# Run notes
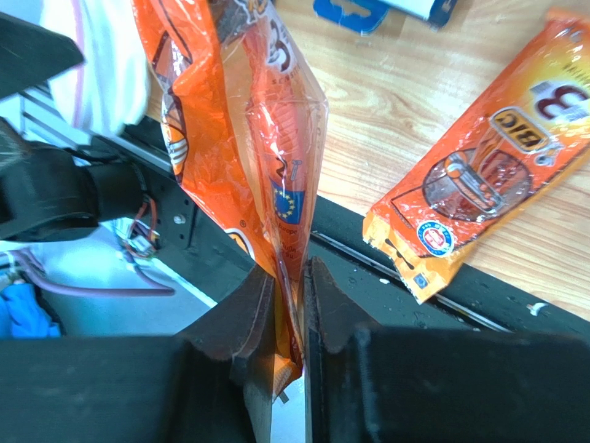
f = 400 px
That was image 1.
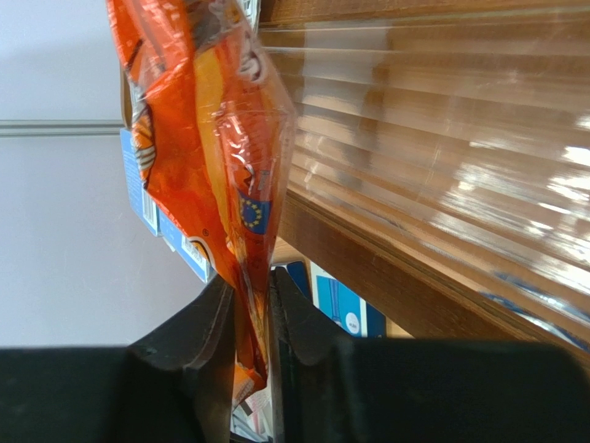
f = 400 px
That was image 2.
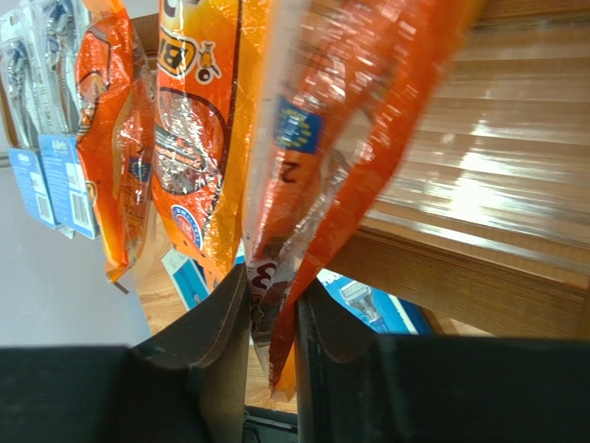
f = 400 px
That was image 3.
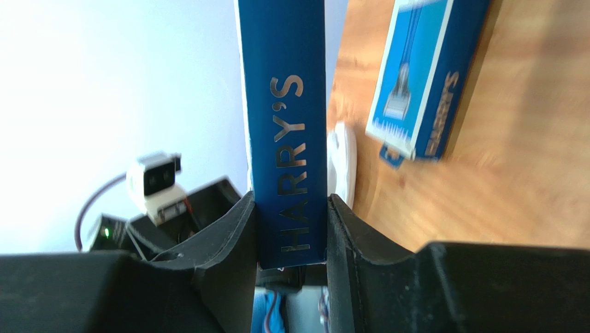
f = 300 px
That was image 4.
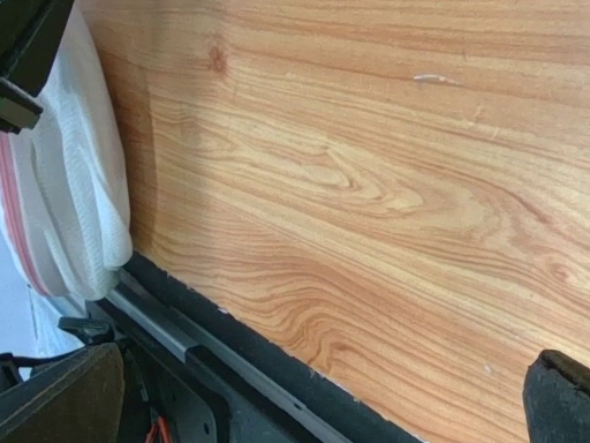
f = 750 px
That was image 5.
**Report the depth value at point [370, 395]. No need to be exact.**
26 centimeters

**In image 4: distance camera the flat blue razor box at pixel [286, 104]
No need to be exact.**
12 centimeters

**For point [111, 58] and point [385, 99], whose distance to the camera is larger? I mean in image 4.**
Point [111, 58]

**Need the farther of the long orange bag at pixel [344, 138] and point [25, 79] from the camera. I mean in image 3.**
Point [25, 79]

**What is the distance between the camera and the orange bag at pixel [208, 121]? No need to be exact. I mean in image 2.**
11 centimeters

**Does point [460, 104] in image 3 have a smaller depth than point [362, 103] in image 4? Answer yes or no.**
Yes

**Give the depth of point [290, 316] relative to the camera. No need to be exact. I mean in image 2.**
9 centimeters

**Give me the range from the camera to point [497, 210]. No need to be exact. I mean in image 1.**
23 centimeters

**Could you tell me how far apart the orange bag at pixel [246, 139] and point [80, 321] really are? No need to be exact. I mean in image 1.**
64 centimeters

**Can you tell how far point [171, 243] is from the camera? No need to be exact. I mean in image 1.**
44 centimeters

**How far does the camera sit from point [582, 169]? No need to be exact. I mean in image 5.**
17 centimeters

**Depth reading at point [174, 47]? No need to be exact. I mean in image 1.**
10 centimeters

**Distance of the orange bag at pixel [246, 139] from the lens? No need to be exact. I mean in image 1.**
11 centimeters

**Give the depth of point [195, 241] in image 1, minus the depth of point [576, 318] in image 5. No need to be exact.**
24 centimeters

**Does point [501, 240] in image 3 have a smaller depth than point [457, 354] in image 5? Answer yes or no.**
Yes

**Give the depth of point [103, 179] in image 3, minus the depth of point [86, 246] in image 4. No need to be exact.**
-13 centimeters

